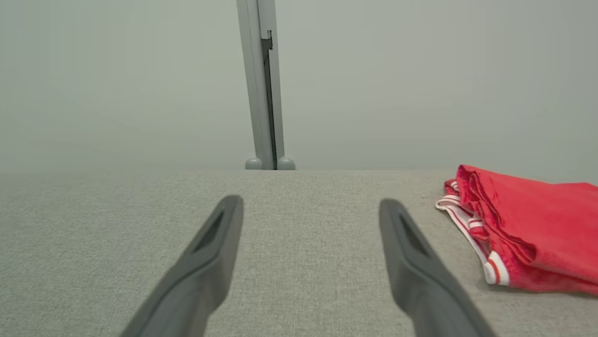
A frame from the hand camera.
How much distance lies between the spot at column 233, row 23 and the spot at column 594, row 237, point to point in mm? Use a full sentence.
As the crow flies, the spot at column 233, row 23 to the spot at column 594, row 237 is 613 millimeters.

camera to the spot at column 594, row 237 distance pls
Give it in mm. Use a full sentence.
The spot at column 594, row 237 has a depth from the camera of 280 millimeters.

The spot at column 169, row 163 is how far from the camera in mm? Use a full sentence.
The spot at column 169, row 163 appears at a camera distance of 792 millimeters.

